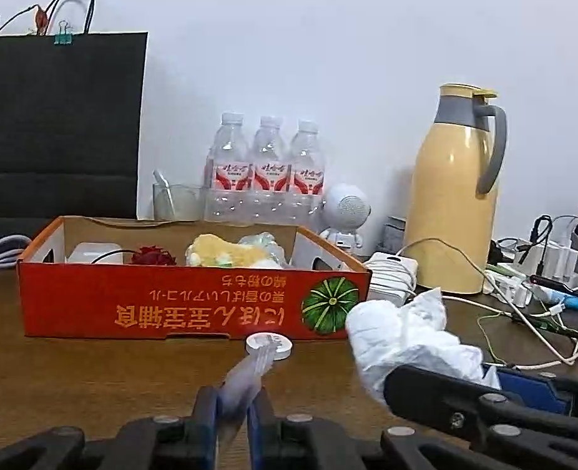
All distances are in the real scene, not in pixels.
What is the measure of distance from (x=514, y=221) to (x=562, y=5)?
0.55 metres

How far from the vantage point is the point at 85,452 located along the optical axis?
0.258ft

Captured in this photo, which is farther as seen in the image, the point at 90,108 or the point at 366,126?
the point at 366,126

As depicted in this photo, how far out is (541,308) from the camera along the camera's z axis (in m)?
0.64

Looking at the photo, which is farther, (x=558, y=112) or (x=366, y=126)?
(x=558, y=112)

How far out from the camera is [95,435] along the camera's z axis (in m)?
0.25

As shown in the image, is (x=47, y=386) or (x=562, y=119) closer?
(x=47, y=386)

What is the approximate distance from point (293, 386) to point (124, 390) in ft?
0.42

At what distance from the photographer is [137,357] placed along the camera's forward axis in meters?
0.36

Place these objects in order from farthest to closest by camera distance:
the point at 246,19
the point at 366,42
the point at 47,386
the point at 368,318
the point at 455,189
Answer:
the point at 366,42 → the point at 246,19 → the point at 455,189 → the point at 47,386 → the point at 368,318

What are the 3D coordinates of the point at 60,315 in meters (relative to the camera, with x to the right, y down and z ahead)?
(-0.196, 0.067, 0.363)

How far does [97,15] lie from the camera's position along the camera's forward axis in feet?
2.08

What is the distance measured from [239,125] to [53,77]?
0.29 metres

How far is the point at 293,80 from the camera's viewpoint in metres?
0.75

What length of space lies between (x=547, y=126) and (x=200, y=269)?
2.984 feet

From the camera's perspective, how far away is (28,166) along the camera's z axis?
0.55 meters

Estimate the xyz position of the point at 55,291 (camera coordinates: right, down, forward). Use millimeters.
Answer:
(-196, 45, 356)

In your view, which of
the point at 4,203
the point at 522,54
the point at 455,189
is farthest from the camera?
the point at 522,54

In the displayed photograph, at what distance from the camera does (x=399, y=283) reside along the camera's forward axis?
563 mm

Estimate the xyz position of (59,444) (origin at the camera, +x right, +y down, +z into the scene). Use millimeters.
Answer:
(-43, 40, 75)

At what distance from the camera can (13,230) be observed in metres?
0.56

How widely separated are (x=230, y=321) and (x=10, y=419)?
0.21 m

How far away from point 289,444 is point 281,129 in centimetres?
70.5
